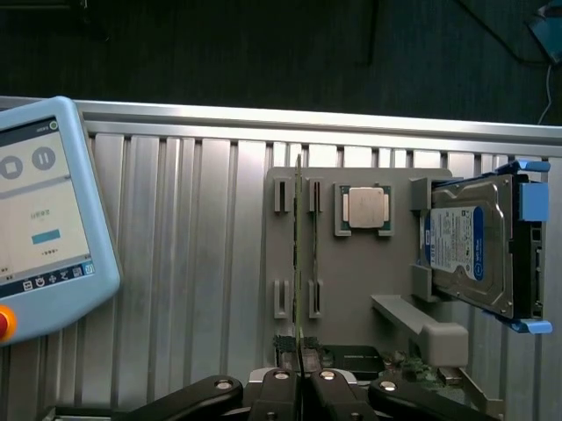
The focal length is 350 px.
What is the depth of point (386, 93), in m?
1.250
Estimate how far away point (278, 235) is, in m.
0.378
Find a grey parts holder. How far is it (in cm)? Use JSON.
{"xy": [369, 289], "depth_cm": 37.9}
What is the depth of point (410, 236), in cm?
38.2
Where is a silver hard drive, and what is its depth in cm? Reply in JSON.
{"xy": [470, 250], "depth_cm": 28.0}
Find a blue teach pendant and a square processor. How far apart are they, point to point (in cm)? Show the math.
Blue teach pendant: pixel (44, 219), depth ≈ 34.5 cm
Square processor: pixel (366, 208), depth ≈ 36.7 cm
Difference across the image ≈ 32.9 cm
Depth difference = 36.7 − 34.5 = 2.2 cm
Distance = √(difference across the image² + depth difference²) = √(32.9² + 2.2²) = 33.0 cm
